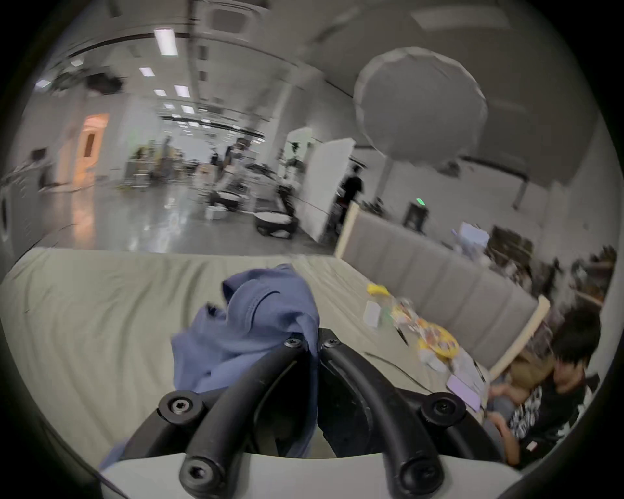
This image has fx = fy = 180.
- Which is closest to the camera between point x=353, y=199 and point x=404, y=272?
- Point x=404, y=272.
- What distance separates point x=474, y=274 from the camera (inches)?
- 21.7 inches.
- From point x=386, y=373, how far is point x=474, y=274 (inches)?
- 20.6 inches.
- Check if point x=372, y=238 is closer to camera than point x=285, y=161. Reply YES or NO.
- YES.
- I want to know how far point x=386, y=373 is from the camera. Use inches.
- 16.9 inches.
